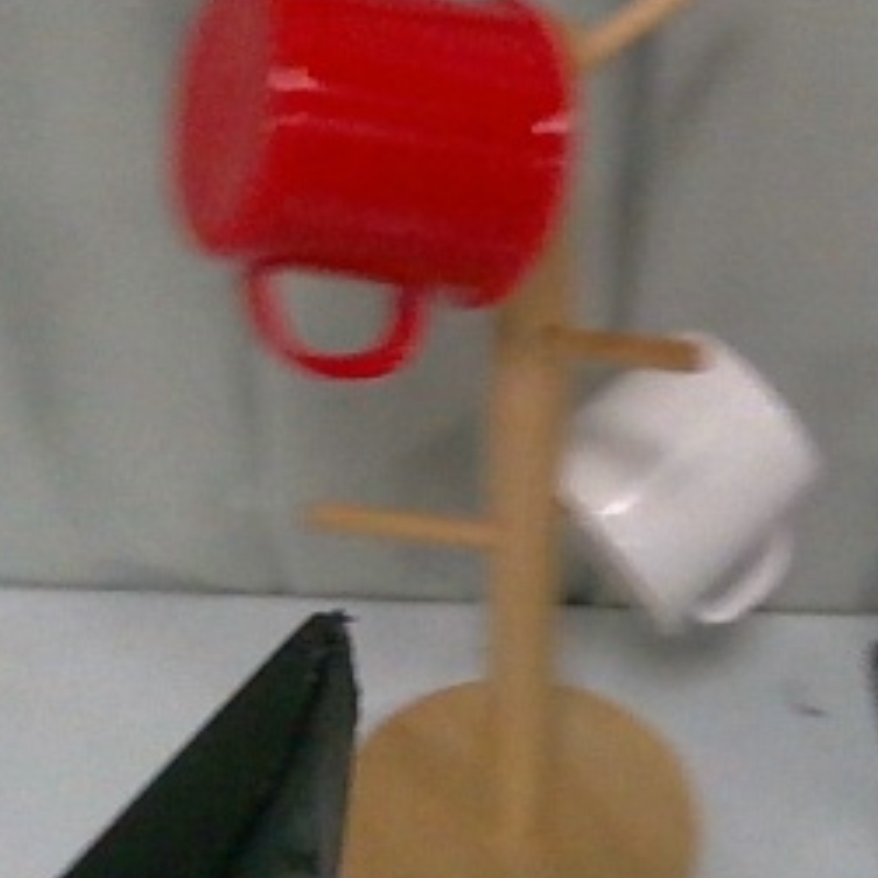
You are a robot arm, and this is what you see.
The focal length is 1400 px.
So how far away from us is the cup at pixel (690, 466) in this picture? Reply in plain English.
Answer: 39.9 centimetres.
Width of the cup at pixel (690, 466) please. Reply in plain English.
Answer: My estimate is 7.0 centimetres.
